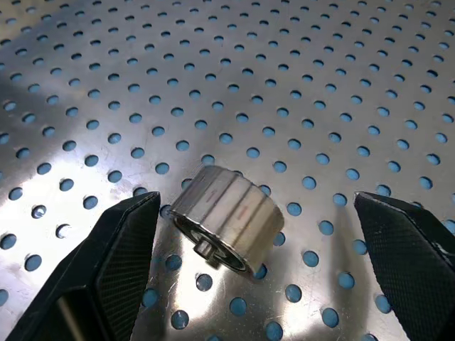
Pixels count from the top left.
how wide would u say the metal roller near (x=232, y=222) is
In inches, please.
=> ~1.4 inches
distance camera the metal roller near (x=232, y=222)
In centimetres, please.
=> ~8.7 centimetres
